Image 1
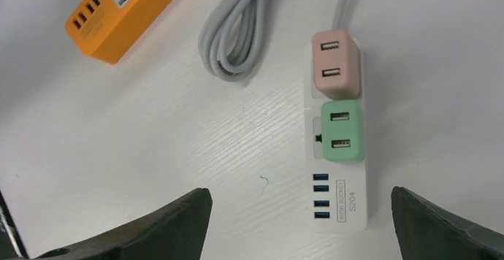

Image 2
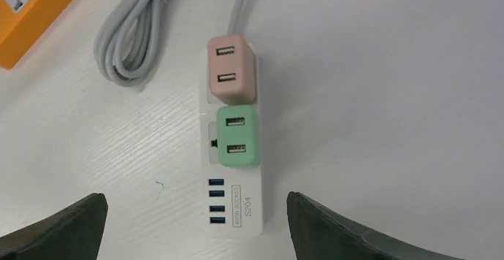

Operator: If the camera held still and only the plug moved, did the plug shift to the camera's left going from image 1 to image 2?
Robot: yes
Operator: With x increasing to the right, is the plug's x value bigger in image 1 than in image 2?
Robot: yes
